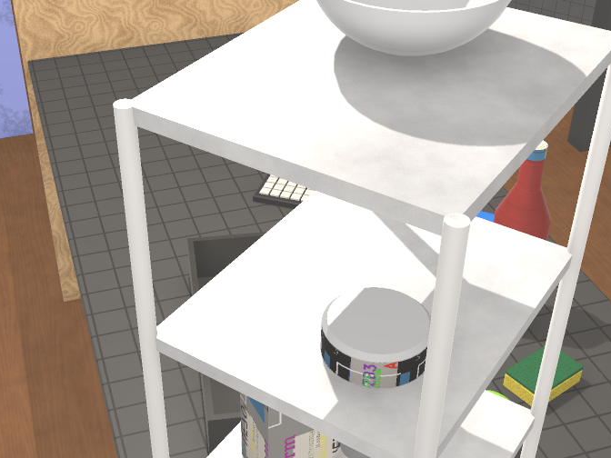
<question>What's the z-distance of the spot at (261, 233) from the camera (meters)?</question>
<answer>The spot at (261, 233) sits 1.46 meters from the camera.</answer>
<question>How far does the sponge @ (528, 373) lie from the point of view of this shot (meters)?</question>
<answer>The z-distance from the camera to the sponge @ (528, 373) is 1.29 meters.</answer>
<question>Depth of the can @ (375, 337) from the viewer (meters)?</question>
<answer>From where the picture was taken, the can @ (375, 337) is about 0.70 meters away.</answer>
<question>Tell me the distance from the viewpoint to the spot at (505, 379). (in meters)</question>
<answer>From the viewpoint of this photo, the spot at (505, 379) is 1.30 meters away.</answer>
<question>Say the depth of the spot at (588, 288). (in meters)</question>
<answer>The spot at (588, 288) appears at a camera distance of 1.49 meters.</answer>
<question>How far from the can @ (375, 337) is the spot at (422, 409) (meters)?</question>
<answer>The Euclidean distance from the spot at (422, 409) to the can @ (375, 337) measures 0.10 meters.</answer>
